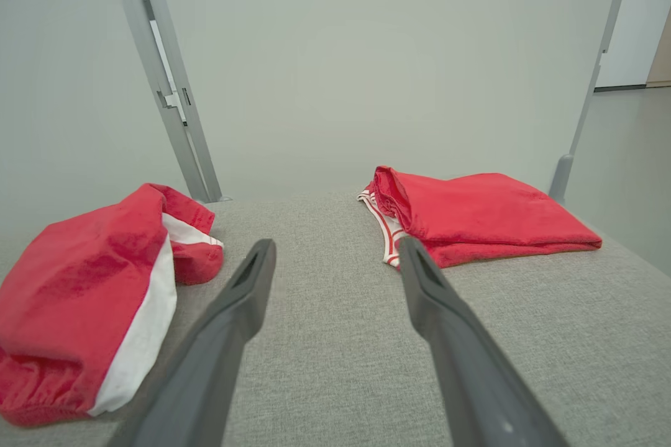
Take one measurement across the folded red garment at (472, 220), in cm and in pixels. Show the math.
Physical span ≈ 21.0 cm
Edge pixels: (384, 215), (588, 228)
Span in pixels = √((588 − 384)² + (228 − 215)²) = 204 px
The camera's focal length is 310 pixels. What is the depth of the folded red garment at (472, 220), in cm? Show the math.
Distance from the camera = focal length × physical span ÷ span in pixels = 310 × 21.0 ÷ 204 = 31.9 cm
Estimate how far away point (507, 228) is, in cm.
30.6
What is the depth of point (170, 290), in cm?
23.2
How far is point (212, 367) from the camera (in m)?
0.06
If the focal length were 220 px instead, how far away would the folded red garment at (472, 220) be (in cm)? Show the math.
Distance from the camera = focal length × physical span ÷ span in pixels = 220 × 21.0 ÷ 204 = 22.6 cm
